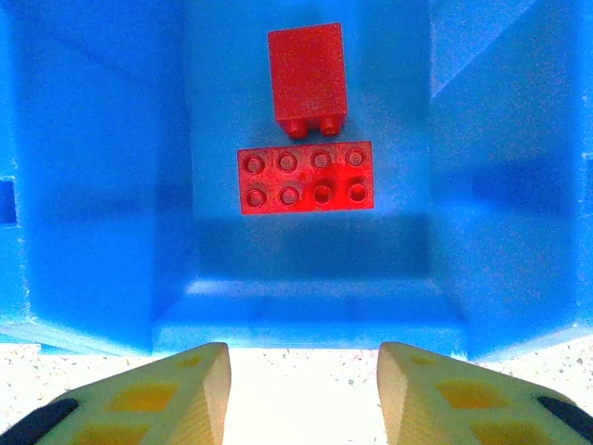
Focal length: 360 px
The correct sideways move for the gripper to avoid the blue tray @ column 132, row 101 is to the right.
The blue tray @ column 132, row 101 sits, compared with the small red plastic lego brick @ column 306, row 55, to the left in the photo.
